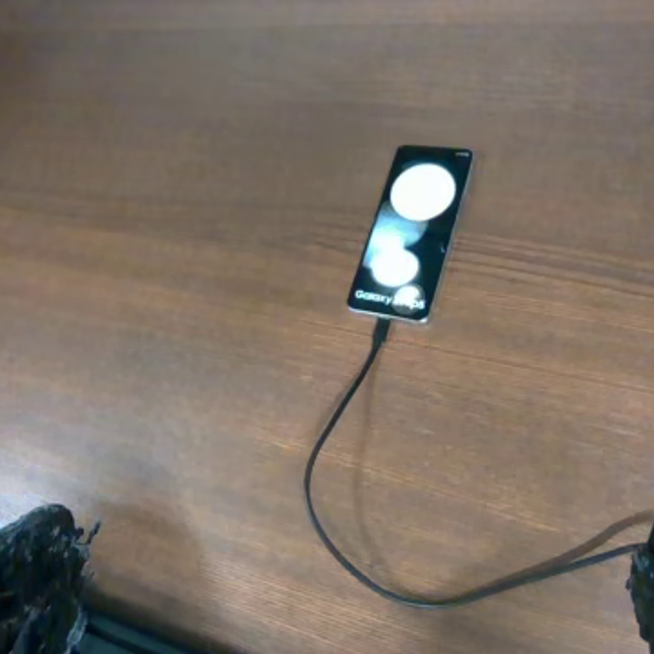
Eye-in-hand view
[request] The phone width? (in centimetres) Return JSON.
[reply] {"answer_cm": 7.0}
[request] In this picture, how far from the camera is the phone? (in centimetres) Return JSON.
[reply] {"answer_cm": 49.6}
